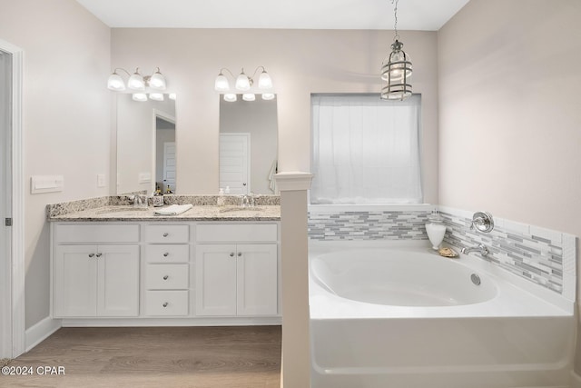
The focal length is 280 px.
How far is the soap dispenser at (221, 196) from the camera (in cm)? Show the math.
Endpoints: (221, 187), (220, 205)
True span ~ 17.0 cm
Apparent span = sqrt((221 - 220)**2 + (205 - 187)**2) = 18 px
Depth = focal length * true span / apparent span = 280 * 17.0 / 18 = 264.4 cm
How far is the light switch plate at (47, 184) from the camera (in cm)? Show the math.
Endpoints: (30, 184), (63, 183)
True span ~ 23.4 cm
Apparent span = sqrt((63 - 30)**2 + (184 - 183)**2) = 33 px
Depth = focal length * true span / apparent span = 280 * 23.4 / 33 = 198.5 cm
